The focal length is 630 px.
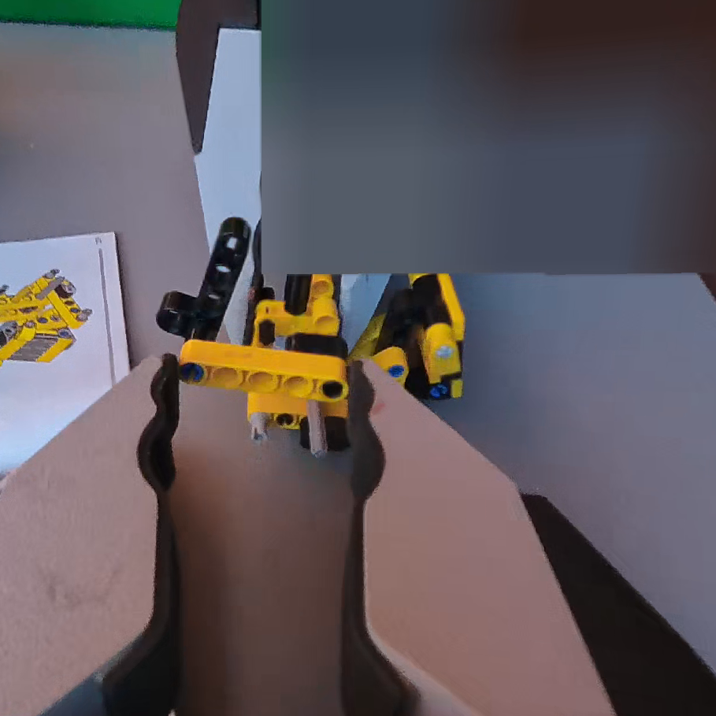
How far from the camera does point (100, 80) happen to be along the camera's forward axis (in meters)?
0.367

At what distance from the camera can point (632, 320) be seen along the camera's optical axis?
0.937 ft

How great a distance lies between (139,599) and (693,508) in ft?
0.669

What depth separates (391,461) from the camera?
99mm

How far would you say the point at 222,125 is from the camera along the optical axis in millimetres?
199

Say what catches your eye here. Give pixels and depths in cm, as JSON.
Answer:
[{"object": "yellow beam", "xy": [261, 379], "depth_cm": 14.6}]

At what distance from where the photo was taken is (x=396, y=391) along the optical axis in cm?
11.9

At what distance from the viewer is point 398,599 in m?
0.076

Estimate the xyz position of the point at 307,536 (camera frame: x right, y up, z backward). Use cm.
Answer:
(-1.7, -5.6, -19.1)

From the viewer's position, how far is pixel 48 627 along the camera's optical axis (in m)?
0.065

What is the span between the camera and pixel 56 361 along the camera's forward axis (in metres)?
0.216

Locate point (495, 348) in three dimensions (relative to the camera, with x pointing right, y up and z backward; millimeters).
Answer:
(51, 1, -261)
